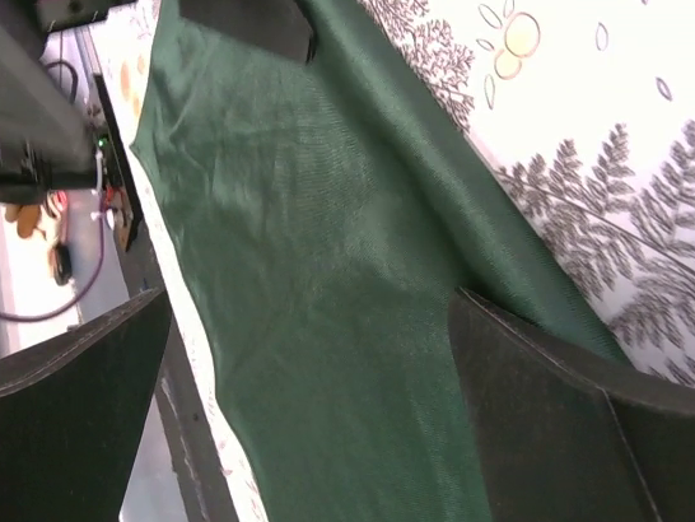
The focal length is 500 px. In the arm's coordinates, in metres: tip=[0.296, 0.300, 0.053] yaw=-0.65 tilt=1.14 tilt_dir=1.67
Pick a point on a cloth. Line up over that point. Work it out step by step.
Cloth: at (330, 205)
Going straight down, the gripper lands at: (403, 282)
Offset right in the picture ≈ -0.042 m
Offset up in the picture ≈ 0.024 m
Picture right, in the arm's axes = (cos(yaw), sin(yaw)) = (cos(-0.65), sin(-0.65)) = (0.796, -0.605)
Picture up, in the arm's axes = (-sin(yaw), cos(yaw)) = (0.605, 0.796)
Move = offset right · picture right + offset up · picture up = -0.042 · (0.796, -0.605) + 0.024 · (0.605, 0.796) = (-0.019, 0.045) m
Goal = tip + move = (0.296, 0.300) + (-0.019, 0.045) = (0.277, 0.345) m
Distance to move = √((-0.019)² + 0.045²) = 0.049 m
Already lined up (within 0.02 m)? 0.049 ≥ 0.02, so no
